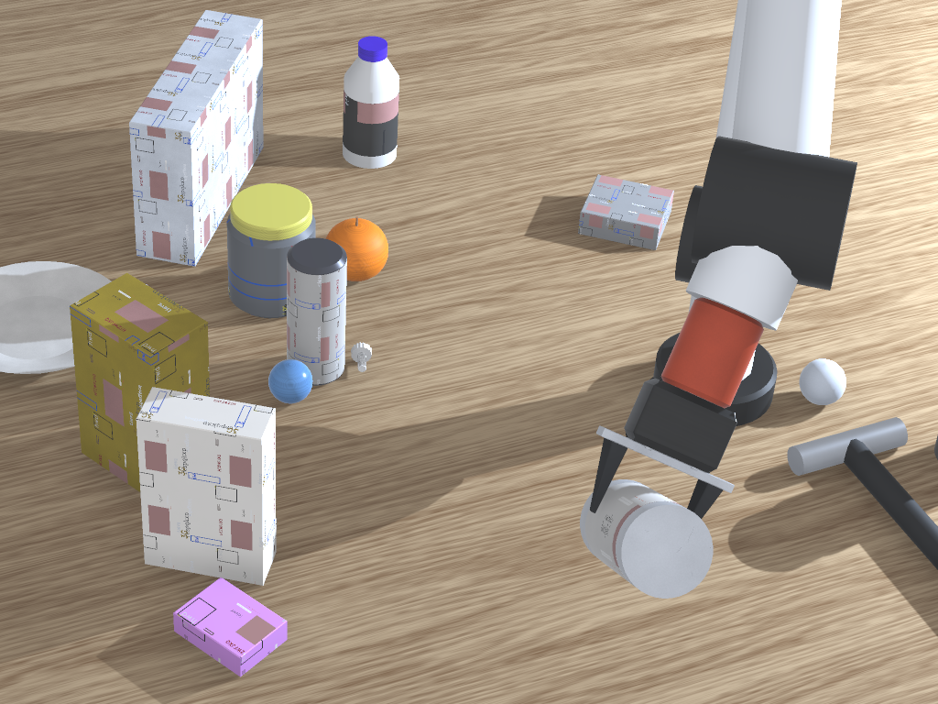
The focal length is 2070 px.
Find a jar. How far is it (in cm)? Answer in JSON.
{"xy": [265, 245], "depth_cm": 190.8}
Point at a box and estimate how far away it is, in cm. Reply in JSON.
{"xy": [197, 137], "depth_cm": 195.0}
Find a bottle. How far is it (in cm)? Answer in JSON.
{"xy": [370, 106], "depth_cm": 212.7}
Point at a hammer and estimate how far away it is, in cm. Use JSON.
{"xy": [872, 474], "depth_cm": 180.5}
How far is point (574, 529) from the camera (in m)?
1.763
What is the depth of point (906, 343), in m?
1.991
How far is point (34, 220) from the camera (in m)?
2.069
